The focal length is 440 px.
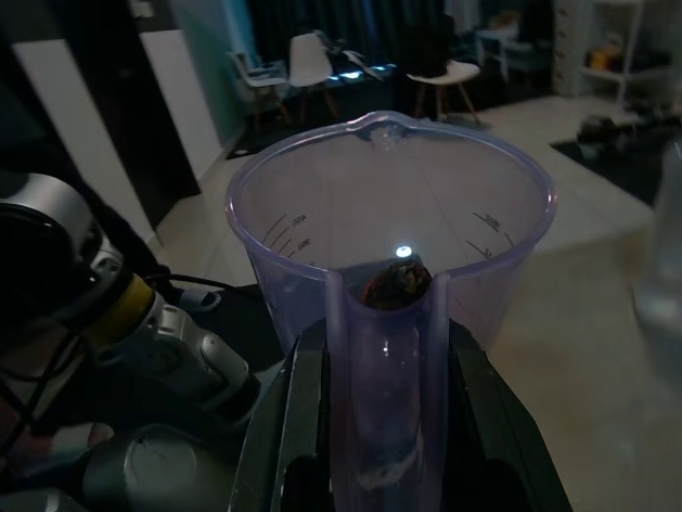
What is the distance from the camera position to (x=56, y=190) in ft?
0.938

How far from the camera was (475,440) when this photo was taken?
6.8 cm

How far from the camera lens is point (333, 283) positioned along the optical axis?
90 millimetres

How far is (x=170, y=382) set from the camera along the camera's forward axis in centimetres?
37.1

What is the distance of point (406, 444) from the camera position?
0.285ft

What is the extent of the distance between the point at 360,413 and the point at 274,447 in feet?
0.080

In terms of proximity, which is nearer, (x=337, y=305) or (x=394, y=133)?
(x=337, y=305)

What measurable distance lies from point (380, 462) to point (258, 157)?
98 millimetres

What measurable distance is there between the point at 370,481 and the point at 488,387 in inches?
1.15

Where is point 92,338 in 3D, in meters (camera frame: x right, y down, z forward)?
(-0.180, 0.060, 0.318)

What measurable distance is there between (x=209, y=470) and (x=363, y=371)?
0.342 m

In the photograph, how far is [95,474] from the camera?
335 millimetres

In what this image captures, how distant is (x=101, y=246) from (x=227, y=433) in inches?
8.24

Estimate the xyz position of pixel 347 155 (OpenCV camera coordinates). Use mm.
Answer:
(2, -37, 163)

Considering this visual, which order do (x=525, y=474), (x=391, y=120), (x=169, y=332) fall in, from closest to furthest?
1. (x=525, y=474)
2. (x=391, y=120)
3. (x=169, y=332)

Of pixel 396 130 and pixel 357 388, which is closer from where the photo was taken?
pixel 357 388

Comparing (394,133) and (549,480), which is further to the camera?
(394,133)

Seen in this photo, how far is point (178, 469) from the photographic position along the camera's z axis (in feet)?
1.163

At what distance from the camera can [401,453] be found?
0.087 metres

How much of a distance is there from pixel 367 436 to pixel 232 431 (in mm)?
363

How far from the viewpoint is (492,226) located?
143mm

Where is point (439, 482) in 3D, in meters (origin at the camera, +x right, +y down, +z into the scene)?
(0.019, 0.043, 0.084)

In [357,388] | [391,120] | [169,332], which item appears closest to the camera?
[357,388]
